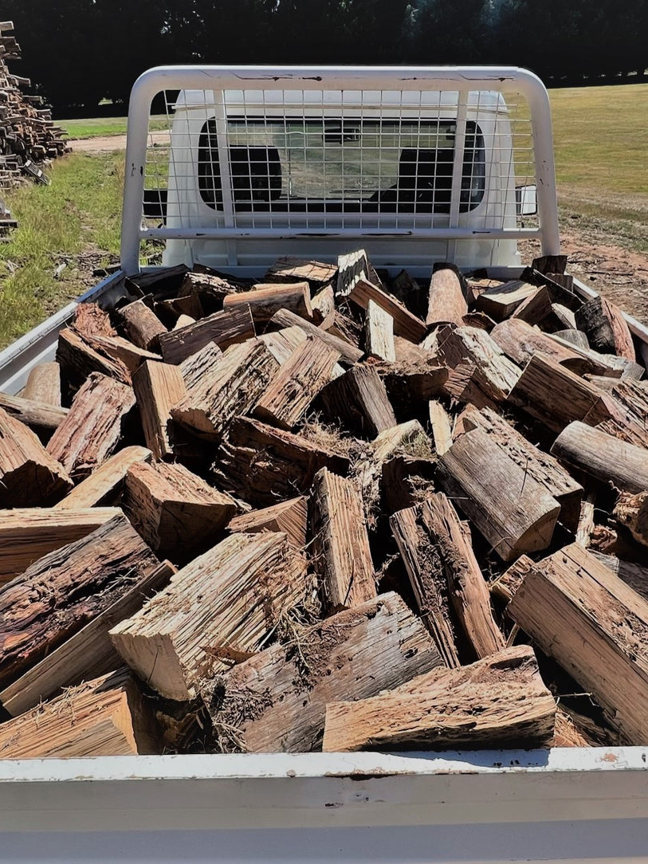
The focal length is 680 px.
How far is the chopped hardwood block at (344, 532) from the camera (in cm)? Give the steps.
Endpoints: (325, 468), (348, 608)
Actual size ≈ 32.8 cm
Size in pixels = √((348 − 325)² + (608 − 468)²) = 142 px
Depth = focal length × actual size / size in pixels = 680 × 32.8 / 142 = 157.1 cm
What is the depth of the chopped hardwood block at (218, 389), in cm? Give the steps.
Endpoints: (267, 345), (189, 428)
Actual size ≈ 33.1 cm
Size in pixels = √((267 − 189)² + (428 − 345)²) = 114 px
Depth = focal length × actual size / size in pixels = 680 × 33.1 / 114 = 197.4 cm
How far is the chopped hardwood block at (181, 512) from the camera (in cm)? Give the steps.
Endpoints: (129, 467), (213, 541)
Actual size ≈ 26.3 cm
Size in pixels = √((213 − 129)² + (541 − 467)²) = 112 px
Depth = focal length × actual size / size in pixels = 680 × 26.3 / 112 = 159.7 cm
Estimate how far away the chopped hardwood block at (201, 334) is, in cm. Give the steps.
Endpoints: (161, 354), (252, 317)
Actual size ≈ 36.0 cm
Size in pixels = √((252 − 161)² + (354 − 317)²) = 98 px
Depth = focal length × actual size / size in pixels = 680 × 36.0 / 98 = 249.8 cm
